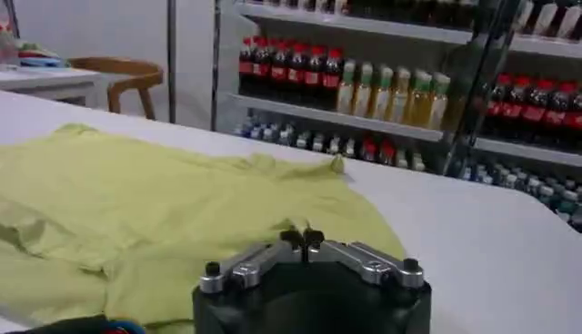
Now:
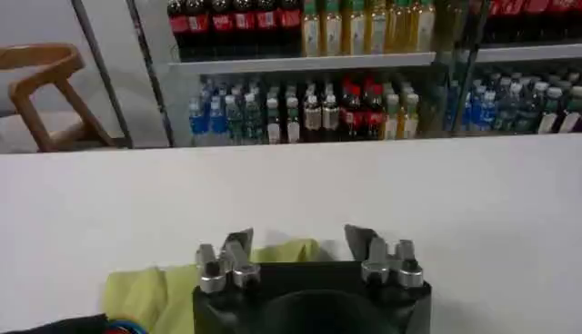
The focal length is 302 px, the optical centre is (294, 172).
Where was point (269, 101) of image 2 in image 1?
[299, 141]
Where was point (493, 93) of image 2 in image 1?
[490, 178]
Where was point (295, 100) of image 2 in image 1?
[320, 145]
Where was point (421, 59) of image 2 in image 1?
[430, 135]
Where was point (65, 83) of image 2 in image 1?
[145, 91]
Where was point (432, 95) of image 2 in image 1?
[438, 169]
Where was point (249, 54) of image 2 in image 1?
[292, 101]
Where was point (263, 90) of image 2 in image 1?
[296, 132]
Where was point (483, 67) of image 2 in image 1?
[486, 156]
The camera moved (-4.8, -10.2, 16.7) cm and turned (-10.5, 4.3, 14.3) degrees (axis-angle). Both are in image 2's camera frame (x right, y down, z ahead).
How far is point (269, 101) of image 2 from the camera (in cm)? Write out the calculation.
Same point in image 1: (299, 141)
Lens distortion: small
With the camera's turn undone = (299, 141) rotated by (10.5, -4.3, -14.3) degrees = (261, 86)
Parallax in y = 86 - 101 = -15 px
Pixels from centre = 86 - 172 = -86 px
Depth = (focal length * move down - pixels from centre * move ahead) / parallax = (302 * (-10.2) - (-86) * 16.7) / (-15) = (-3080.4 - (-1436.2)) / (-15) = -1644.2 / (-15) = 109.6 cm
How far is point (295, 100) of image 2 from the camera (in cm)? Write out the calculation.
Same point in image 1: (320, 145)
Lens distortion: small
With the camera's turn undone = (320, 145) rotated by (10.5, -4.3, -14.3) degrees = (283, 85)
Parallax in y = 85 - 100 = -15 px
Pixels from centre = 85 - 172 = -87 px
Depth = (focal length * move down - pixels from centre * move ahead) / parallax = (302 * (-10.2) - (-87) * 16.7) / (-15) = (-3080.4 - (-1452.9)) / (-15) = -1627.5 / (-15) = 108.5 cm
